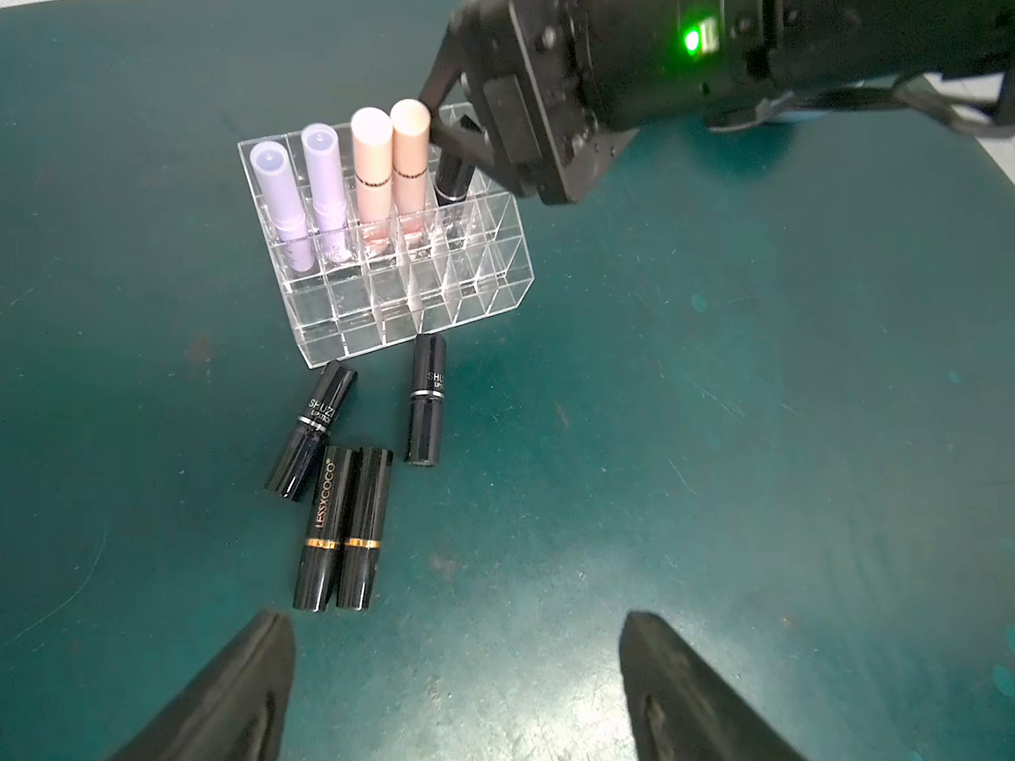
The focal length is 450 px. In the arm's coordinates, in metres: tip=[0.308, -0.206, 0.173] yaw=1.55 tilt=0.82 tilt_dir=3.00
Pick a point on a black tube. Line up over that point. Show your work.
Black tube: at (308, 438)
Going straight down, the gripper lands at: (418, 587)
Gap right in the image: about -0.065 m
Gap up in the image: about 0.073 m
Image right, in the arm's axes = (cos(yaw), sin(yaw)) = (cos(1.55), sin(1.55)) = (0.021, 1.000)
Image up, in the arm's axes = (-sin(yaw), cos(yaw)) = (-1.000, 0.021)
Move = gap right * image right + gap up * image up = -0.065 * (0.021, 1.000) + 0.073 * (-1.000, 0.021) = (-0.074, -0.063) m
New position = tip + move = (0.308, -0.206) + (-0.074, -0.063) = (0.234, -0.269) m
Distance to move = sqrt((-0.074)^2 + (-0.063)^2) = 0.097 m
Lined up before moving (within 0.02 m)? 0.097 >= 0.02, so no
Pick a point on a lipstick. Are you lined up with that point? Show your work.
Lipstick: at (432, 346)
Going straight down, the gripper lands at: (418, 587)
Gap right in the image: about 0.003 m
Gap up in the image: about 0.129 m
Image right, in the arm's axes = (cos(yaw), sin(yaw)) = (cos(1.55), sin(1.55)) = (0.021, 1.000)
Image up, in the arm's axes = (-sin(yaw), cos(yaw)) = (-1.000, 0.021)
Move = gap right * image right + gap up * image up = 0.003 * (0.021, 1.000) + 0.129 * (-1.000, 0.021) = (-0.129, 0.006) m
New position = tip + move = (0.308, -0.206) + (-0.129, 0.006) = (0.179, -0.200) m
Distance to move = sqrt((-0.129)^2 + 0.006^2) = 0.129 m
Lined up (within 0.02 m)? 0.129 >= 0.02, so no
